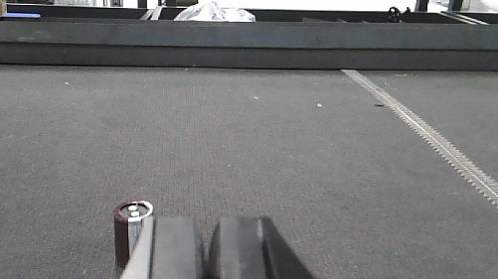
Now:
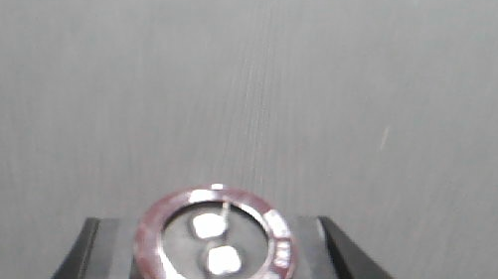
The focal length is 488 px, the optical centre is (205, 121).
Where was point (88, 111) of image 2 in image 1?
[121, 176]
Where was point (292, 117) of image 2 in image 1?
[218, 166]
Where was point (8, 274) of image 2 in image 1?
[108, 229]
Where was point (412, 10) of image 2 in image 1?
[289, 106]
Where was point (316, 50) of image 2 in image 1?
[232, 134]
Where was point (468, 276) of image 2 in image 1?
[289, 211]
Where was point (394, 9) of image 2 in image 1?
[278, 107]
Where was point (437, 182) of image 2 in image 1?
[284, 182]
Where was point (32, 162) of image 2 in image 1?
[103, 197]
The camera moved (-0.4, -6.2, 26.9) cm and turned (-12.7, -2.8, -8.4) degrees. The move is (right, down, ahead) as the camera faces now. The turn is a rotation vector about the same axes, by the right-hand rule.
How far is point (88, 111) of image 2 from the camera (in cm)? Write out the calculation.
In image 1: (121, 176)
Lens distortion: small
Corrected for the turn = (121, 176) rotated by (12.7, 2.8, 8.4) degrees = (146, 57)
Parallax in x = 146 - 88 = 58 px
Pixels from centre = 146 - 205 = -59 px
Depth = (focal length * move right - pixels from centre * move ahead) / parallax = (488 * (-0.4) - (-59) * 26.9) / 58 = (-195.2 - (-1587.1)) / 58 = 1391.9 / 58 = 24.0 cm
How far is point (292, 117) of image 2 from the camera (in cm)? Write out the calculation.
In image 1: (218, 166)
Lens distortion: small
Corrected for the turn = (218, 166) rotated by (12.7, 2.8, 8.4) degrees = (243, 61)
Parallax in y = 61 - 117 = -56 px
Pixels from centre = 61 - 121 = -60 px
Depth = (focal length * move down - pixels from centre * move ahead) / parallax = (488 * (-6.2) - (-60) * 26.9) / (-56) = (-3025.6 - (-1614)) / (-56) = -1411.6 / (-56) = 25.2 cm
